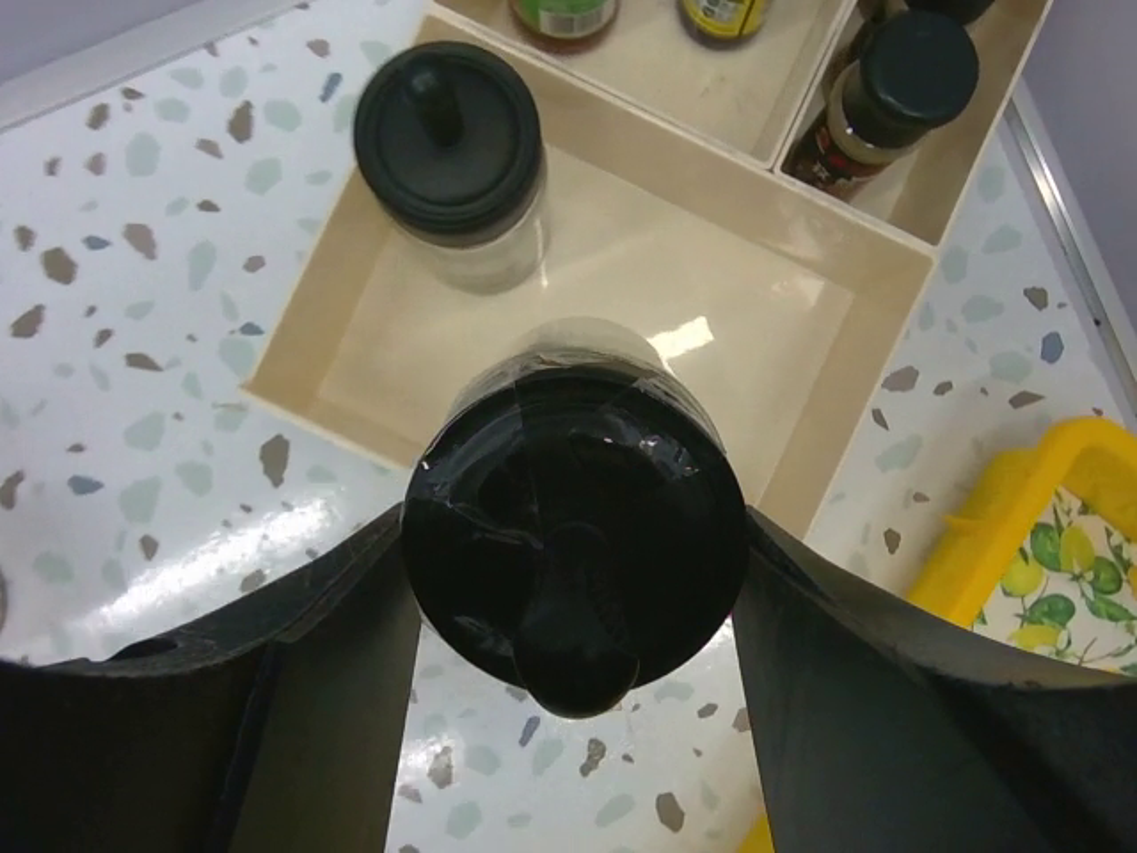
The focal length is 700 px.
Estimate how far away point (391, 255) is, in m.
0.33
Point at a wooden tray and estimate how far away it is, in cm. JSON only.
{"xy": [771, 297], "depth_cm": 34.1}
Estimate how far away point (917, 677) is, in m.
0.06
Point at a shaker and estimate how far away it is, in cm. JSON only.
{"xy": [448, 123], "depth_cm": 21.1}
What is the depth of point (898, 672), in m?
0.07
